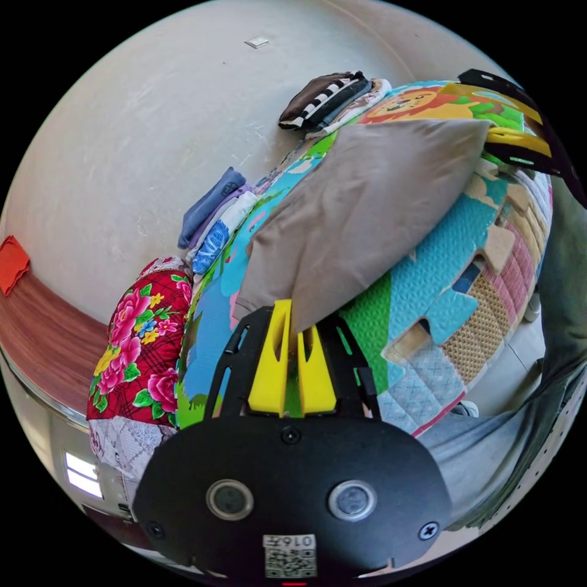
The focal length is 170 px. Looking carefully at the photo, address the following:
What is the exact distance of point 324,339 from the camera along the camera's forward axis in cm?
9.0

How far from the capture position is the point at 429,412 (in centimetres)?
10.0

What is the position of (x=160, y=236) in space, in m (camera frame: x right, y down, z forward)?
(-0.850, -0.389, 0.840)

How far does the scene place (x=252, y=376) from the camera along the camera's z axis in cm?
7.1

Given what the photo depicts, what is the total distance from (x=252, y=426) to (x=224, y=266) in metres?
0.579

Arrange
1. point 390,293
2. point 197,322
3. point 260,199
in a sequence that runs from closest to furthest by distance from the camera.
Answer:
point 390,293
point 197,322
point 260,199

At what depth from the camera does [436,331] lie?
10.8cm

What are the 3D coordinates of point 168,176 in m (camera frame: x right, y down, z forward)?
(-0.717, -0.689, 0.656)

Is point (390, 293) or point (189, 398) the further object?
point (189, 398)

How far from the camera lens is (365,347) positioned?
0.139 metres

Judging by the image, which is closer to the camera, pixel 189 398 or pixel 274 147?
pixel 189 398

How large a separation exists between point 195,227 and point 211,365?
609mm

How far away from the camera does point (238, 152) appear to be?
73.1cm

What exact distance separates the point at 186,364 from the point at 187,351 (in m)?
0.048

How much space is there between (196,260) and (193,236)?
116 mm

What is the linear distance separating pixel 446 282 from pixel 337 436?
0.467 feet

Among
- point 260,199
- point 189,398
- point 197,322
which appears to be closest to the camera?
point 189,398

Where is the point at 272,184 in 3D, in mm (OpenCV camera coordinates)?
(-101, -489, 641)

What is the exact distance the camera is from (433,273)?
0.391 feet

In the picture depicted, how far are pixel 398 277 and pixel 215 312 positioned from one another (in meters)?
0.413

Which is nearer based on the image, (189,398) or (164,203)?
(189,398)

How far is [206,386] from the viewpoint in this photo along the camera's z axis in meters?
0.294

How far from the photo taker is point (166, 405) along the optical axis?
1.070 ft
